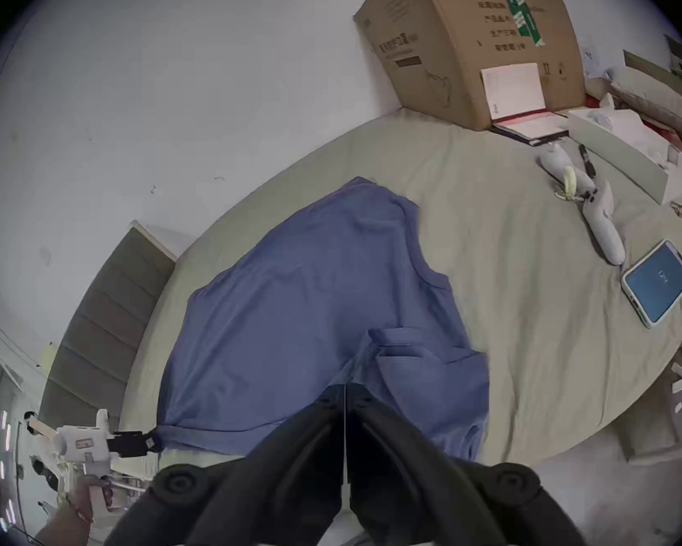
measured depth of the spot at pixel (228, 196) = 1097 mm
the spot at pixel (378, 153) distance from viewpoint = 620 mm
point-to-point distance the spot at pixel (345, 371)–the spot at pixel (228, 196) = 1148 mm
the spot at pixel (294, 276) camera range = 402 mm
the spot at pixel (314, 419) distance to camera = 74 mm
